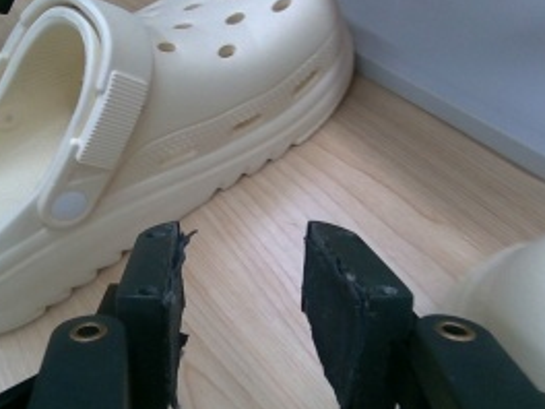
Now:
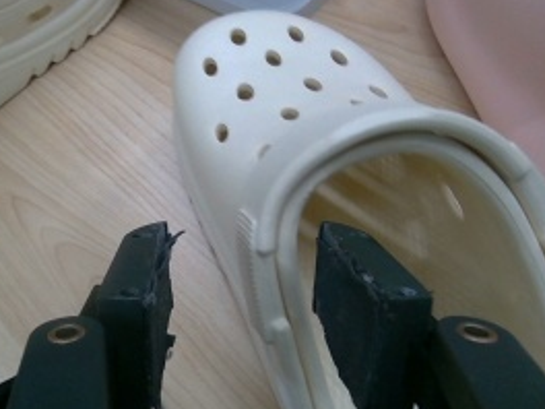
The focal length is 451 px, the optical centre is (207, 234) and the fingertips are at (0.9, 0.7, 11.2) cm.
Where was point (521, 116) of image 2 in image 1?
out of view
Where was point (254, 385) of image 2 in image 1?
out of view
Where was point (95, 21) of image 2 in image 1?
[304, 129]
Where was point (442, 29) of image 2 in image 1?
out of view
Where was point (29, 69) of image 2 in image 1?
[217, 183]
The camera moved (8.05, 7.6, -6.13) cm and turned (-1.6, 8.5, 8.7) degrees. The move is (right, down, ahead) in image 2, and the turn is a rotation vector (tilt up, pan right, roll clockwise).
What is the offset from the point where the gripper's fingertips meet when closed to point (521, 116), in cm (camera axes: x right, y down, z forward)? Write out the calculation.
Same point in image 1: out of view, so can't triangulate
Depth by eye: about 19.4 cm
Right of the camera: about 13.7 cm
Down from the camera: about -5.2 cm
From the fingertips = (right, down, depth) - fingertips = (13.7, -5.2, 19.4) - (0.9, 0.7, 11.2) = (12.8, -5.9, 8.2) cm
Between the fingers? no
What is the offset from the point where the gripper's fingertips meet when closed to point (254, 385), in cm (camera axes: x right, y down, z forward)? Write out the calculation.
Same point in image 1: out of view, so can't triangulate
Depth by eye: about 19.0 cm
Right of the camera = (x - centre x) * depth / focal length = (254 - 207) * 19.0 / 451 = 2.0 cm
Down from the camera = (y - centre y) * depth / focal length = (385 - 234) * 19.0 / 451 = 6.4 cm
From the fingertips = (right, down, depth) - fingertips = (2.0, 6.4, 19.0) - (0.9, 0.7, 11.2) = (1.1, 5.7, 7.8) cm
Between the fingers? no
